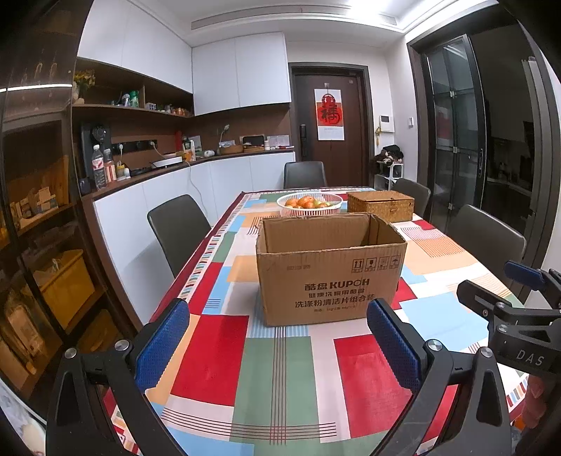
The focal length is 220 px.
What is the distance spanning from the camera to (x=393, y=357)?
0.075 m

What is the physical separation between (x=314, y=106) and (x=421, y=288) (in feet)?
8.263

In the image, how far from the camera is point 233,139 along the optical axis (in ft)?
7.384

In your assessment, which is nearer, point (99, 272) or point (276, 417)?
point (276, 417)

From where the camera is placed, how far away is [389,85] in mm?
1886

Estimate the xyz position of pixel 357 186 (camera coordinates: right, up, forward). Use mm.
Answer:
(1042, 688, 2639)

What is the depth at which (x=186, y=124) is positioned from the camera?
2159mm

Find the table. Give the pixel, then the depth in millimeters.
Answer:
(281, 379), 262 millimeters

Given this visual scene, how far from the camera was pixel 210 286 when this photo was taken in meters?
0.483

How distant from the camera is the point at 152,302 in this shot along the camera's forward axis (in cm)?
107.1

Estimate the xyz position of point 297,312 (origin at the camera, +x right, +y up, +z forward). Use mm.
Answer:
(33, -121, 341)

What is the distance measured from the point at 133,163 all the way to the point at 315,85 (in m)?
2.179

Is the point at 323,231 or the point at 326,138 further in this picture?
the point at 326,138

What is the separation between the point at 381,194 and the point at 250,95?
175.8 cm

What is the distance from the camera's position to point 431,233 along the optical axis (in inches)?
25.20

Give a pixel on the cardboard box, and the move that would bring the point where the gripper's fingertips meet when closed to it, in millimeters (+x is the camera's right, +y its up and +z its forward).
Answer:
(331, 270), offset (78, -12, 174)

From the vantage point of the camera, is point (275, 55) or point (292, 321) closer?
point (292, 321)

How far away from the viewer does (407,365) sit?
0.206 ft

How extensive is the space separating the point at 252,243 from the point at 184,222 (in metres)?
0.511
